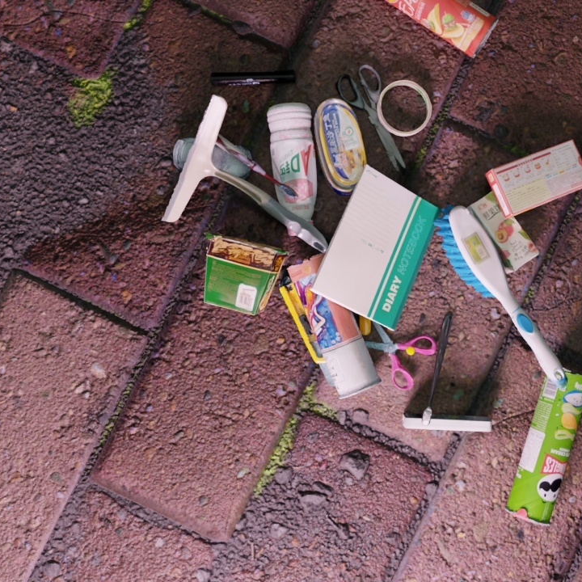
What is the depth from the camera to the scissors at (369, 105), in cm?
116.9
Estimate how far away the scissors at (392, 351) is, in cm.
115.8
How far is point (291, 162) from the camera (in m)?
1.103
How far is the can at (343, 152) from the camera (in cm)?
114.6
